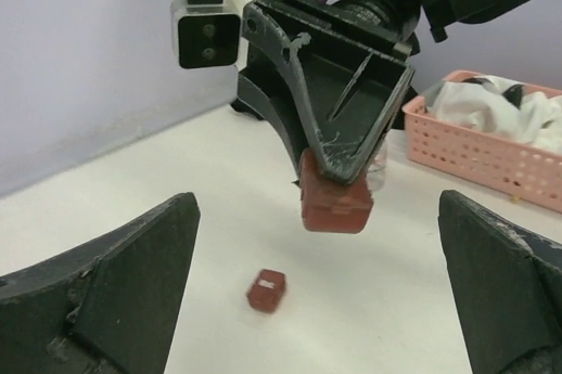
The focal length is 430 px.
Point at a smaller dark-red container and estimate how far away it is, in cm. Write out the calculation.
Pixel: (265, 291)
Opposite edges: (256, 310), (277, 272)
Apparent size = √((277 − 256)² + (310 − 272)²) = 43 px
True size ≈ 4.0 cm
Depth = focal length × true size / apparent size = 430 × 4.0 / 43 = 40.0 cm
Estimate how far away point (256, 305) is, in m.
0.40
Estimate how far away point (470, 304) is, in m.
0.12
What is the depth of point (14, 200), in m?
0.58
